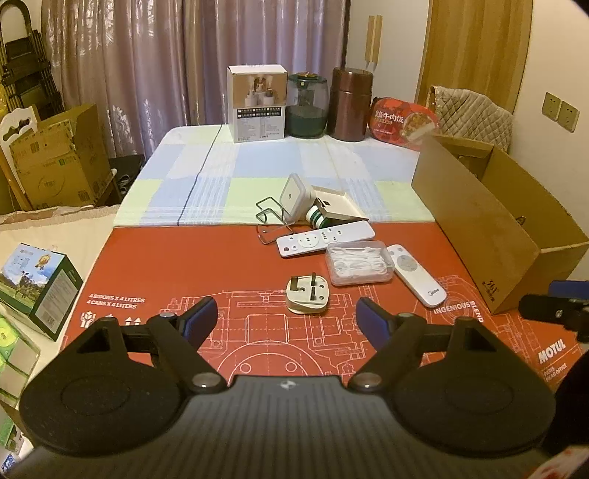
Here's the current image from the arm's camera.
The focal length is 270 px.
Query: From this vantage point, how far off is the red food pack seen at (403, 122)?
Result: about 26.3 inches
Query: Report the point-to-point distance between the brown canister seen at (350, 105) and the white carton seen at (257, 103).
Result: about 9.3 inches
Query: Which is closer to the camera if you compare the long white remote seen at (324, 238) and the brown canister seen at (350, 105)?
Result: the long white remote
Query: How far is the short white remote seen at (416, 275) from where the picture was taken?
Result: about 13.8 inches
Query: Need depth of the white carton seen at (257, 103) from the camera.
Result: about 23.6 inches
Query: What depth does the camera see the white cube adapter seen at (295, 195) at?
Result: about 16.5 inches
